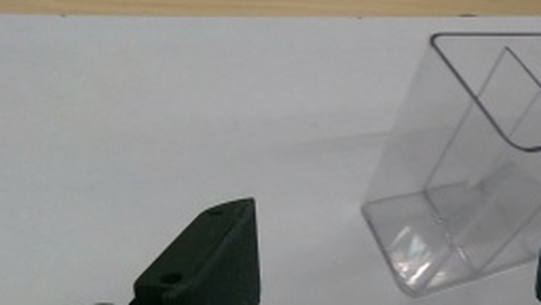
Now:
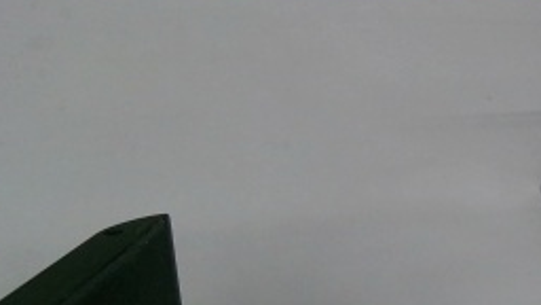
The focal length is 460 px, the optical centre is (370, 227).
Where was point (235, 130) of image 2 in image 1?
[37, 178]
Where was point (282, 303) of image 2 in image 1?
out of view
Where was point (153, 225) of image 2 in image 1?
on the gripper
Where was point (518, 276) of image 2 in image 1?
[334, 296]
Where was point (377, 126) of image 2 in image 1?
[197, 161]
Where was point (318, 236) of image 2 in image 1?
[123, 279]
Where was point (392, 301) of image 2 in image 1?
out of view
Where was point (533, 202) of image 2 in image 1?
[355, 222]
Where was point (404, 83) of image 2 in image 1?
[230, 117]
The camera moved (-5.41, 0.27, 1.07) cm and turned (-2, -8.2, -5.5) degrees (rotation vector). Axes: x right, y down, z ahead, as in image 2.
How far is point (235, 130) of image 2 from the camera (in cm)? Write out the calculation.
In image 1: (37, 178)
Lens distortion: small
With the camera's turn undone = (37, 178) rotated by (2, 8.2, 5.5) degrees = (133, 140)
Shift in x = 133 - 235 = -102 px
Pixels from centre = 133 - 370 = -237 px
Depth = (focal length · move right - pixels from centre · move ahead) / shift = (460 · (-5.41) - (-237) · 1.07) / (-102) = (-2488.6 - (-253.59)) / (-102) = -2235.01 / (-102) = 21.9 cm
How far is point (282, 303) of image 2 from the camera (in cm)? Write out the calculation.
In image 1: out of view, so can't triangulate
Depth by eye ≈ 17.4 cm
